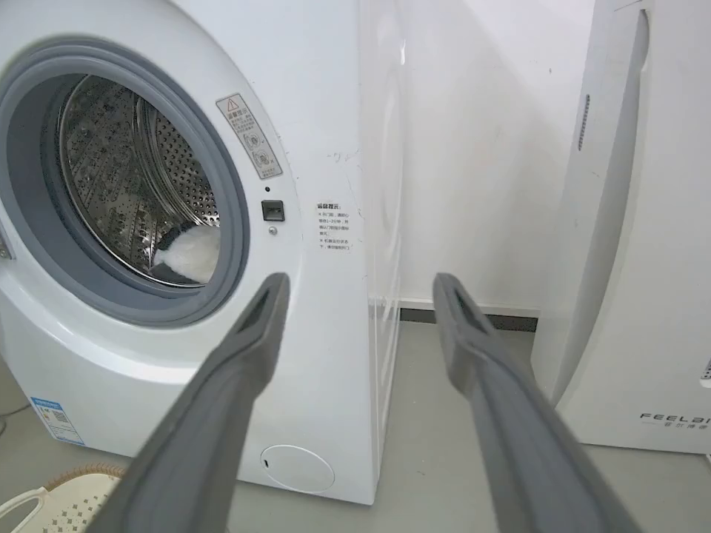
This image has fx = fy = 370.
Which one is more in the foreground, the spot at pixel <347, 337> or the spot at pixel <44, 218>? The spot at pixel <347, 337>
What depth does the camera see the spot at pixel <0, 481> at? 24.5 inches
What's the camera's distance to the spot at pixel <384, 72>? 16.4 inches
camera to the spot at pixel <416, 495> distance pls 23.1 inches
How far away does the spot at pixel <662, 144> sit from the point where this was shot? 15.6 inches
